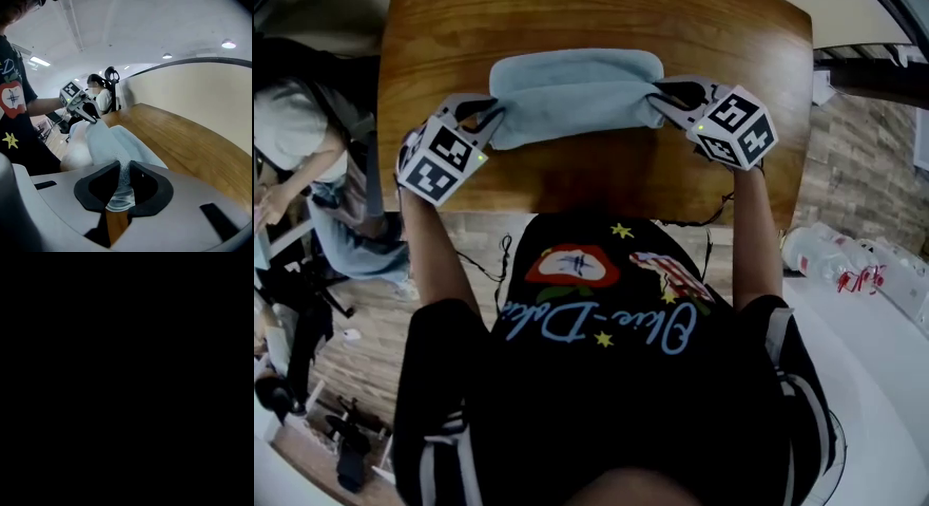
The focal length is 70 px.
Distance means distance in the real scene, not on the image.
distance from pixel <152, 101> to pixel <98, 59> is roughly 443cm
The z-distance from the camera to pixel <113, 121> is 45cm.
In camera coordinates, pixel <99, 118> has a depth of 30cm.
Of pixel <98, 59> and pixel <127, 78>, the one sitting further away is pixel <98, 59>.
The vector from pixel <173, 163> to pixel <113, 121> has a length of 37cm.
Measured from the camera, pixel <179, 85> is 29cm away.
